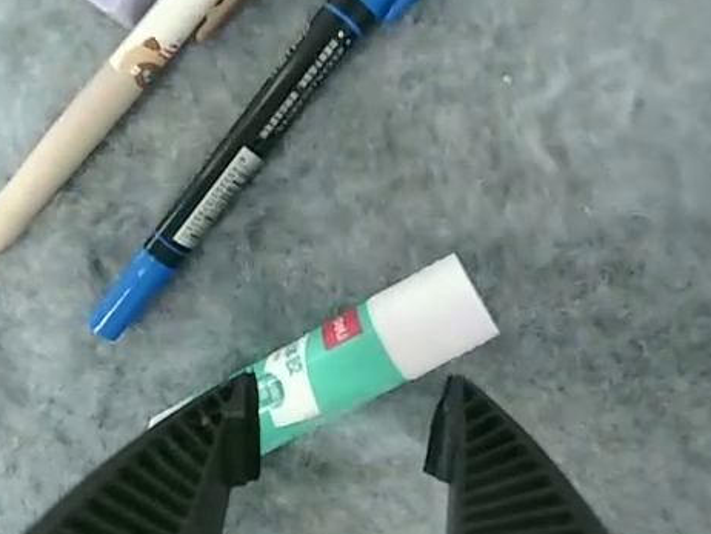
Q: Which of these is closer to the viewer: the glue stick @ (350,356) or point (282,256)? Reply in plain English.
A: The glue stick @ (350,356), by the look of it.
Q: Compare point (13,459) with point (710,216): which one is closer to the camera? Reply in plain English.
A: That's point (710,216).
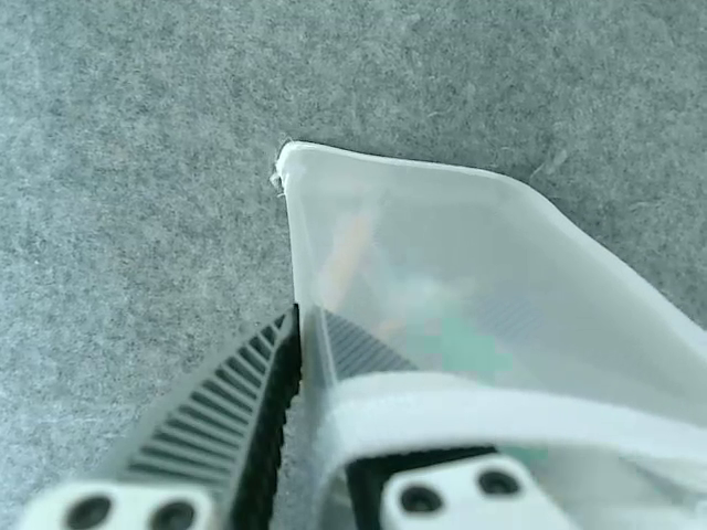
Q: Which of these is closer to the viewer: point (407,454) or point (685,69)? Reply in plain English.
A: Point (407,454), by the look of it.
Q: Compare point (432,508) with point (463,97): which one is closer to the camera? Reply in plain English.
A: That's point (432,508).
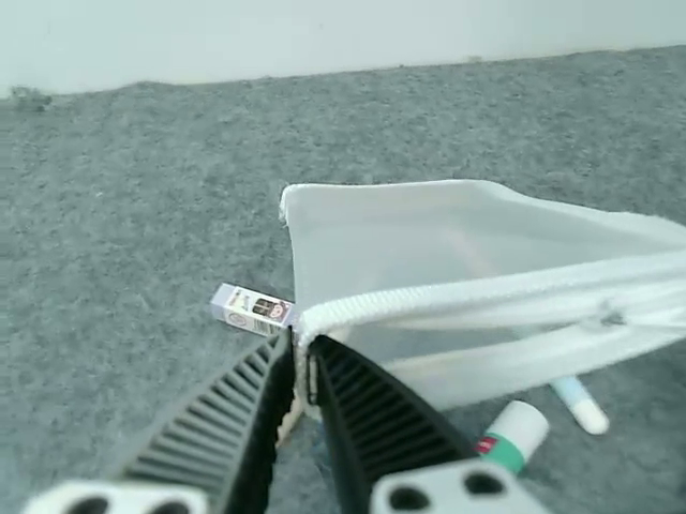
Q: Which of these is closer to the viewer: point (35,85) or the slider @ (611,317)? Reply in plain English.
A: The slider @ (611,317), by the look of it.
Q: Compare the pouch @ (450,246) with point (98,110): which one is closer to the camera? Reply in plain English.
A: That's the pouch @ (450,246).
